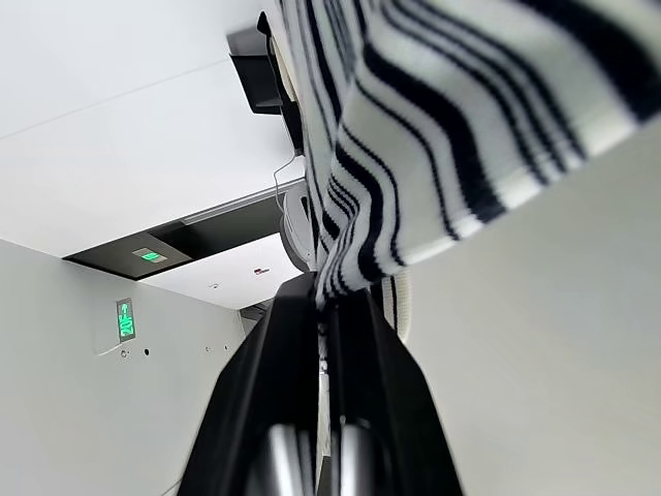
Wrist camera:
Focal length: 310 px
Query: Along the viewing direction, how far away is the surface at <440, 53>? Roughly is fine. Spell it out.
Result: six centimetres
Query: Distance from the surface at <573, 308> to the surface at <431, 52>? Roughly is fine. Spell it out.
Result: eight centimetres
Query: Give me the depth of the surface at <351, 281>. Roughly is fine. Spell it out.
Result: seven centimetres
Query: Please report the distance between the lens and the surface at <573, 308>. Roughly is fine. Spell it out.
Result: nine centimetres
